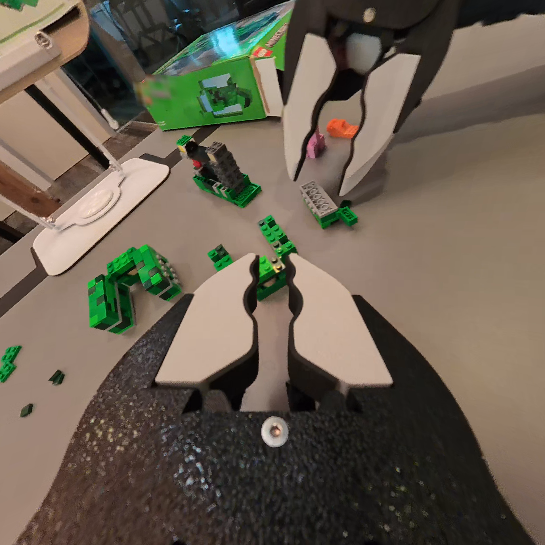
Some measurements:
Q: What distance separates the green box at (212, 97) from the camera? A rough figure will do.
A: Approx. 35 cm.
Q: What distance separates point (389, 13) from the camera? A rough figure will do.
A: Approx. 13 cm.
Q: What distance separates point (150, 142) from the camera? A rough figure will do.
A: Approx. 47 cm.
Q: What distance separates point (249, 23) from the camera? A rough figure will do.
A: Approx. 38 cm.
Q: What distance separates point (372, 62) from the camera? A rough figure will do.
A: Approx. 16 cm.
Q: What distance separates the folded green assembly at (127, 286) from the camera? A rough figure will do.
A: Approx. 23 cm.
